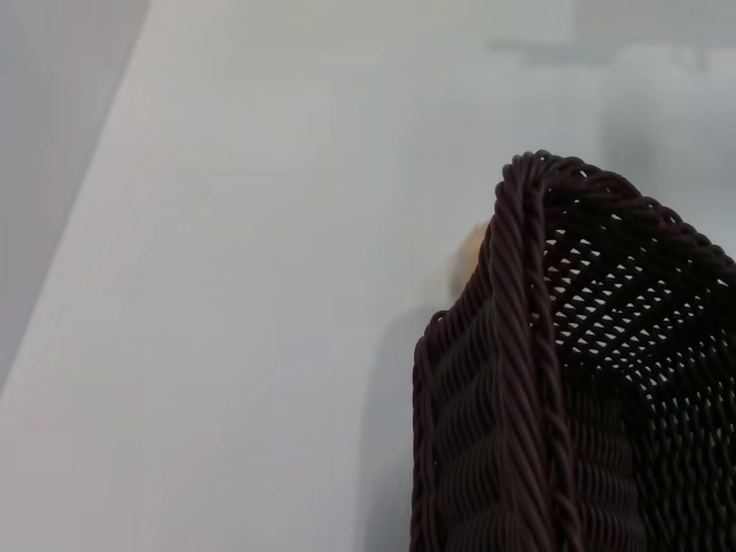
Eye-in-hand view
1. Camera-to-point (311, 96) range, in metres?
Around 0.483 metres.
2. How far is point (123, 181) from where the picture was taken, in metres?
Around 0.461 metres.
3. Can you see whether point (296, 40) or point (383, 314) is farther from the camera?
Point (296, 40).
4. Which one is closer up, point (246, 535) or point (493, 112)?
Point (246, 535).
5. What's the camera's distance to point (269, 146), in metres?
Around 0.467 metres.
